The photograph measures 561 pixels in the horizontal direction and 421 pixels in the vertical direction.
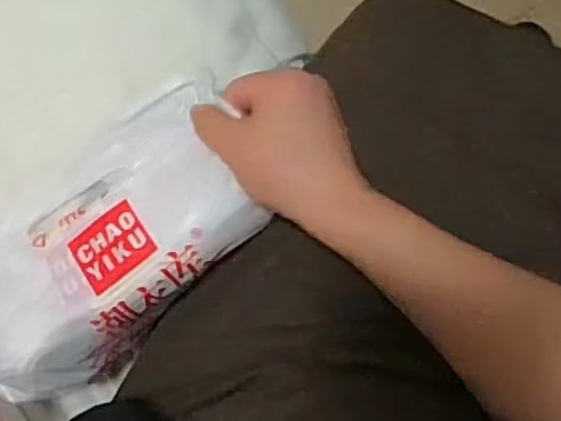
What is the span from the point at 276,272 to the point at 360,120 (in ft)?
0.402

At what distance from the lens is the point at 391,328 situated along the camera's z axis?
1.274 feet

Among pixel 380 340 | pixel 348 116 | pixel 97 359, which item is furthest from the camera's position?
pixel 348 116

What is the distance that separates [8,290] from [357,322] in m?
0.207

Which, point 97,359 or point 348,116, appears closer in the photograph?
point 97,359

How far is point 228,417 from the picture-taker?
382mm

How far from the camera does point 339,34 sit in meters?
0.497

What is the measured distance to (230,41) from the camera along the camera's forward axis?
49.3cm

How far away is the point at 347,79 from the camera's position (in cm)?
48.5

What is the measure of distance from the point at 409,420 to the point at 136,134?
0.226 m

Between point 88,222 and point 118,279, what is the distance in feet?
0.142

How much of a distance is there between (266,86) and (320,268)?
0.111 m

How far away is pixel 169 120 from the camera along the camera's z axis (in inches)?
16.70

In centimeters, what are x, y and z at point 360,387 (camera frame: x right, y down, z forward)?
(4.2, 9.3, 37.3)

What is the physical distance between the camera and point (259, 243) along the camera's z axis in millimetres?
438

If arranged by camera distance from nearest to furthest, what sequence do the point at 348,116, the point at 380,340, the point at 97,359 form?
the point at 380,340, the point at 97,359, the point at 348,116

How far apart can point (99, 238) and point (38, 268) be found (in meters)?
0.042

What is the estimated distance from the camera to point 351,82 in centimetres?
48.3

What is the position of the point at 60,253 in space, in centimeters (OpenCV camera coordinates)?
(-12.9, 2.6, 41.1)

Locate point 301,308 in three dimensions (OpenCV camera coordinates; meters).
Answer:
(0.012, 0.057, 0.413)

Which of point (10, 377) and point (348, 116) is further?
point (348, 116)

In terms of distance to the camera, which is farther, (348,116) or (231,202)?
(348,116)

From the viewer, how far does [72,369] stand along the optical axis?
416 millimetres
